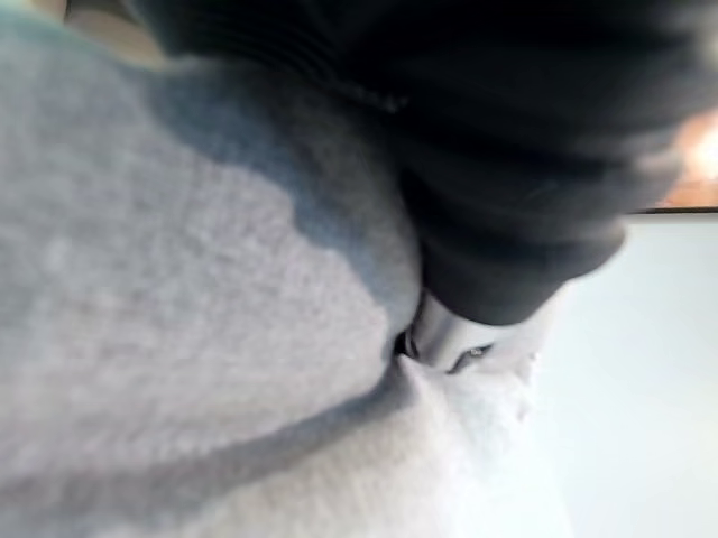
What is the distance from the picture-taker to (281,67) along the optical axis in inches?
2.46

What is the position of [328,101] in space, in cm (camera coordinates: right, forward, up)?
(-0.8, 6.8, 3.6)

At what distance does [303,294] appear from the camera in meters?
0.064

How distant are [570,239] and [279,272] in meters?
0.053

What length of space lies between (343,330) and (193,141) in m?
0.043

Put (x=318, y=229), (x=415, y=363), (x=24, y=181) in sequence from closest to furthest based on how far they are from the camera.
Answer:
(x=24, y=181)
(x=318, y=229)
(x=415, y=363)

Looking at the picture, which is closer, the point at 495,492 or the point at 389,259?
the point at 389,259

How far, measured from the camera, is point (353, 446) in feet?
0.250

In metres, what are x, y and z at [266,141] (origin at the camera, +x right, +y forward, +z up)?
(-0.018, 0.060, 0.025)

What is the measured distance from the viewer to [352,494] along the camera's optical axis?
74 mm

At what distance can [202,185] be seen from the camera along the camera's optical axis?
0.179ft

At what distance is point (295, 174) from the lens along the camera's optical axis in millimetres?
63

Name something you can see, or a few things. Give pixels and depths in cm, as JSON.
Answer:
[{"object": "grey fabric", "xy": [168, 337], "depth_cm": 5.3}]

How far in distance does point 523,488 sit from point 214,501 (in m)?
0.093

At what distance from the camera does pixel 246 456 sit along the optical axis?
0.062 m

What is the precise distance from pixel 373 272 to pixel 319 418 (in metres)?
0.033

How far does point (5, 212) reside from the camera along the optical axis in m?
0.041

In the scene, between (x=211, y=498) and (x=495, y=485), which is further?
(x=495, y=485)
